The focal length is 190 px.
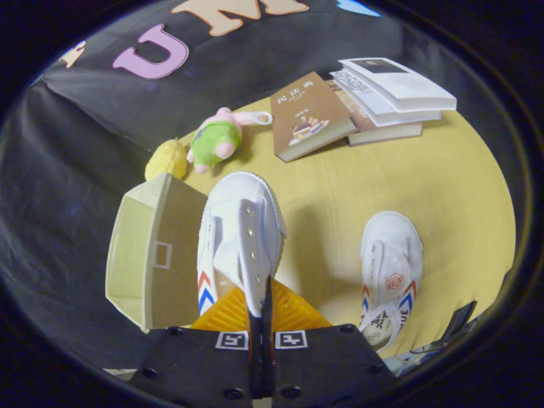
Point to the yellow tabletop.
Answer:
(450,193)

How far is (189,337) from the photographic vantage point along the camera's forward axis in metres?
0.054

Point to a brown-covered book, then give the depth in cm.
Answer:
[308,115], 32.1 cm

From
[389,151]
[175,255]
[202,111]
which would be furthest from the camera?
[202,111]

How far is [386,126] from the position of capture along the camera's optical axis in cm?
26.0

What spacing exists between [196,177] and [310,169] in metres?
0.320

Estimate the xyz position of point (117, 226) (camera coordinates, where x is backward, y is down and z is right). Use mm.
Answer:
(-296, 53, -331)

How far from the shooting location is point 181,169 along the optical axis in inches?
19.71

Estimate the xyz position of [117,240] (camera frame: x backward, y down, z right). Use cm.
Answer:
(-28.6, 8.6, -32.8)

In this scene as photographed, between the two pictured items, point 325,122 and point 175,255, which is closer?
point 175,255

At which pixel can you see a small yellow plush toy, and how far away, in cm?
[166, 160], 46.8 cm

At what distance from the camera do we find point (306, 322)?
0.079 meters

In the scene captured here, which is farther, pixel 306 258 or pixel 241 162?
pixel 241 162

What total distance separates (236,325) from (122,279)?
1.223ft

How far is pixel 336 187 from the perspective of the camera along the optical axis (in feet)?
1.001

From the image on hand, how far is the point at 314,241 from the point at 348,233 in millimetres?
56

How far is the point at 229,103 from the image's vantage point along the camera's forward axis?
2.058 ft

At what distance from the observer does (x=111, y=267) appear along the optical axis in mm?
254

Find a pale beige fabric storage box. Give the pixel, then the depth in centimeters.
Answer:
(152, 250), 20.1 centimeters

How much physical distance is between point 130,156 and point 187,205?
0.824 metres

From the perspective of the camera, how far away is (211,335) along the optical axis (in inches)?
2.29
